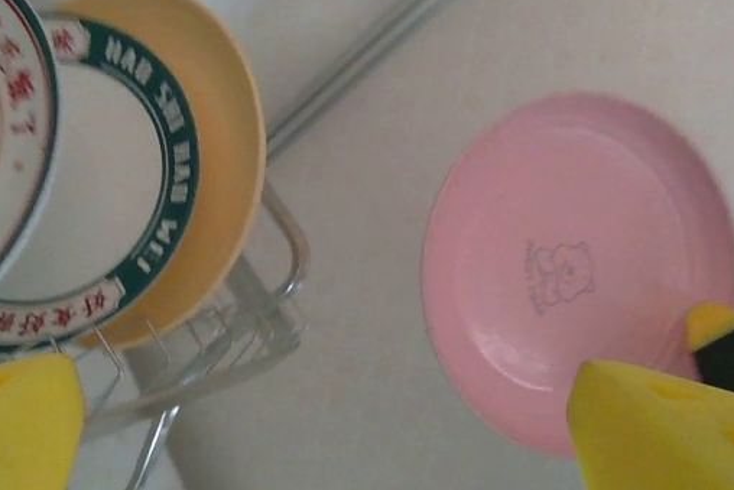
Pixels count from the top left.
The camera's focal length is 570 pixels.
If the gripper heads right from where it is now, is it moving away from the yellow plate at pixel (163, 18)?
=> yes
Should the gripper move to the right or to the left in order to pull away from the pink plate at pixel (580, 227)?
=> left
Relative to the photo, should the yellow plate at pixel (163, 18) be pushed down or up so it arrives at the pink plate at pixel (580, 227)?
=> down
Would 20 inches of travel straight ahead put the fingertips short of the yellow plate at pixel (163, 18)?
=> no
